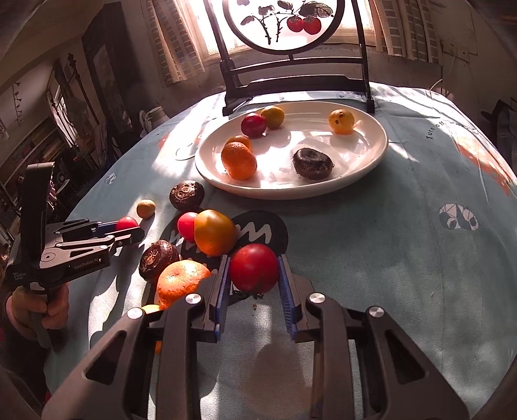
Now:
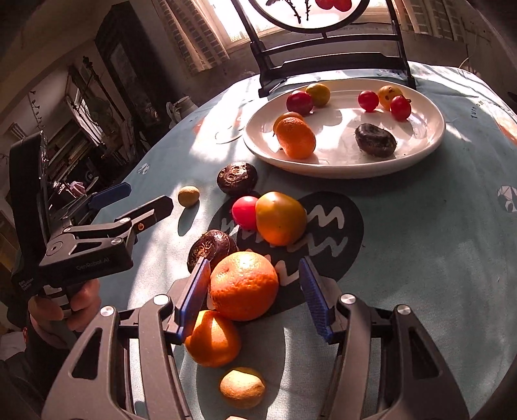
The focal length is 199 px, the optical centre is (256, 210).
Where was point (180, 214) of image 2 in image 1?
[138, 224]
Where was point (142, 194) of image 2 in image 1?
[106, 203]
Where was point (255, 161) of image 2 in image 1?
[203, 180]
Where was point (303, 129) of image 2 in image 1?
[244, 154]
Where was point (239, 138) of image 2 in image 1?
[196, 156]
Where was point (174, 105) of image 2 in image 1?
[147, 114]
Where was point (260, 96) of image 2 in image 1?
[224, 114]
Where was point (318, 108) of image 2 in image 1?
[271, 130]
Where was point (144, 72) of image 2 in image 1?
[122, 77]
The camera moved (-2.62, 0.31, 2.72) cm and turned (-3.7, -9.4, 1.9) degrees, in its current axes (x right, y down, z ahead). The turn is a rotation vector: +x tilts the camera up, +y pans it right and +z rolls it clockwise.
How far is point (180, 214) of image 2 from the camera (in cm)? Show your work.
Same point in image 1: (138, 224)
Lens distortion: too large to triangulate
Depth ≈ 23.9 cm
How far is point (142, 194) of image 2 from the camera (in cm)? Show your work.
Same point in image 1: (106, 203)
Lens distortion: too large to triangulate
Depth ≈ 32.3 cm
